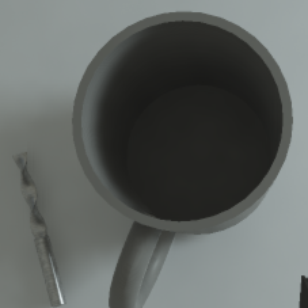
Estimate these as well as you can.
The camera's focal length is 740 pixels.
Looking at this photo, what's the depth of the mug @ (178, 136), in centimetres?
32.8 cm
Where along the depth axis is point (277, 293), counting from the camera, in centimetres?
31.9 cm
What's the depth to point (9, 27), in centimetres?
34.7 cm
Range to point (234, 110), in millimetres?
327 mm
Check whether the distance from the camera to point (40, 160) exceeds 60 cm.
No
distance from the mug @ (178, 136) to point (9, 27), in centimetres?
9.5 cm
